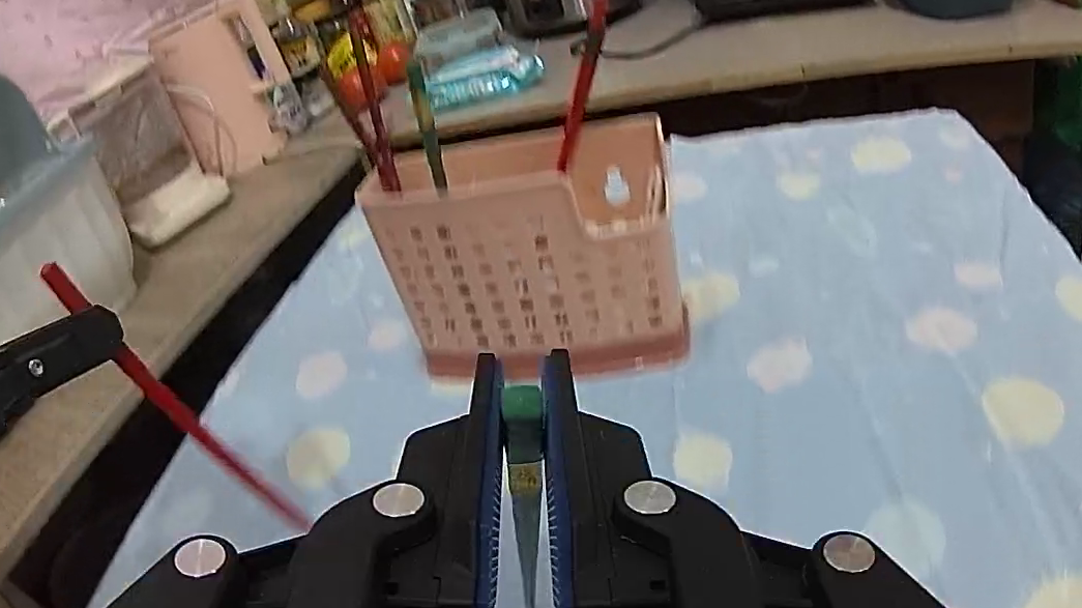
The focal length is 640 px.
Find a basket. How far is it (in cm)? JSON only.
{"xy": [529, 260], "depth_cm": 37.8}
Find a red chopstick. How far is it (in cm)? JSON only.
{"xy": [586, 73], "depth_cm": 37.1}
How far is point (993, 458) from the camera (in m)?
0.25
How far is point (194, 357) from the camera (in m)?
0.56
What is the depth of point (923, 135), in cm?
54.4
